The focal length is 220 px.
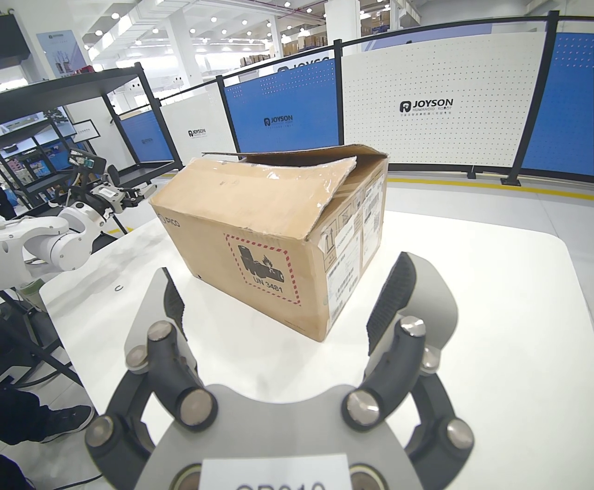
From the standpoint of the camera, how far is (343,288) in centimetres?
31.4

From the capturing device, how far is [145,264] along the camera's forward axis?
1.743ft

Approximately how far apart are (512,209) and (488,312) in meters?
1.877

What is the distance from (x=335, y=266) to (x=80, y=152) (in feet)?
1.740

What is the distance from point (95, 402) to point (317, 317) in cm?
31.2

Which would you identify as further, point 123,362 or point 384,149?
point 384,149

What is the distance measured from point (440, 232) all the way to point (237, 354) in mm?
423

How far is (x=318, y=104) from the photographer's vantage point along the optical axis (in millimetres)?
2251

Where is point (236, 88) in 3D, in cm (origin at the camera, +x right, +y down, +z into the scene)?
(-61.1, -183.9, 252.7)

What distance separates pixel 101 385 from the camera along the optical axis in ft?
0.996

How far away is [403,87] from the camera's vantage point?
1.859 meters

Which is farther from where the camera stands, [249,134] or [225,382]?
[249,134]

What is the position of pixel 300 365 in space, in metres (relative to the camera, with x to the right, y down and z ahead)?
(0.013, 0.148, 0.282)

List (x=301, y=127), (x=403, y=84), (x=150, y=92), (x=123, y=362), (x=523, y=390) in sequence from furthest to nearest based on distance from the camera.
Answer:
(x=301, y=127) > (x=403, y=84) > (x=150, y=92) > (x=123, y=362) > (x=523, y=390)

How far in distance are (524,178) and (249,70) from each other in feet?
9.526

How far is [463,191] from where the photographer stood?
183.4 cm

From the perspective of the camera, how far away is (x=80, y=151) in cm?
41.9

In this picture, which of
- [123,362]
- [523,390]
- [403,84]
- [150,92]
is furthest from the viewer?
[403,84]

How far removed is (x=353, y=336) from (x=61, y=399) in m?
1.401

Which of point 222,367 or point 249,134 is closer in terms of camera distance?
point 222,367

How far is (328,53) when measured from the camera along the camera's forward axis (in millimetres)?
1983

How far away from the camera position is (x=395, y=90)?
1894mm

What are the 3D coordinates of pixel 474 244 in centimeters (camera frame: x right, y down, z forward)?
(33.4, -0.4, 38.9)
